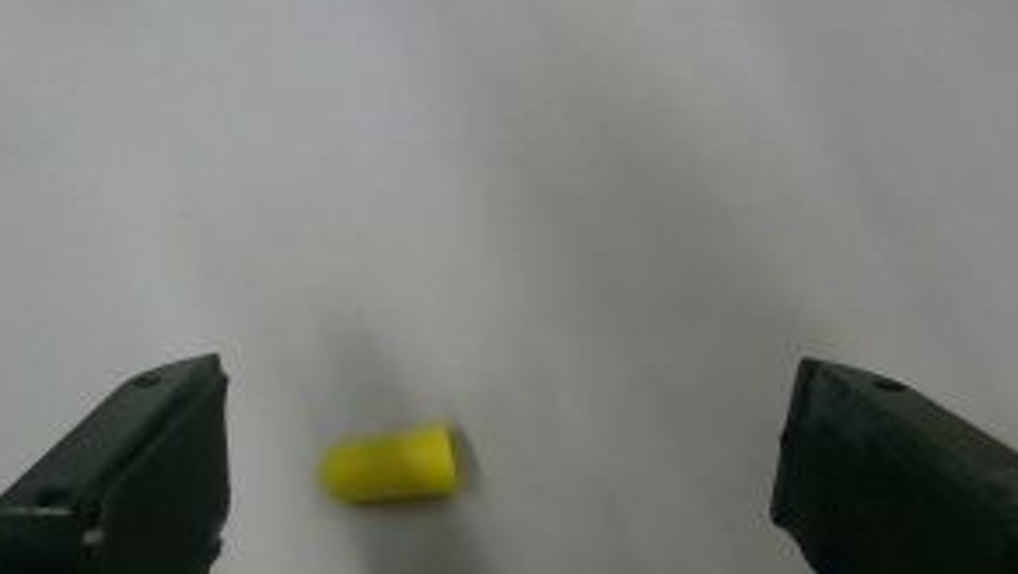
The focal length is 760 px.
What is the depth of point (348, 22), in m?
0.156
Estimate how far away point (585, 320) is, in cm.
14.6
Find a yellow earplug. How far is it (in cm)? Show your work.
Pixel: (397, 463)
Endpoints: (319, 480), (454, 456)
Apparent span = √((454 - 319)² + (480 - 456)²) = 137 px
Real span ≈ 2.4 cm
Distance = focal length × real span / apparent span = 760 × 2.4 / 137 = 13.3 cm
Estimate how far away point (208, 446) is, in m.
0.089
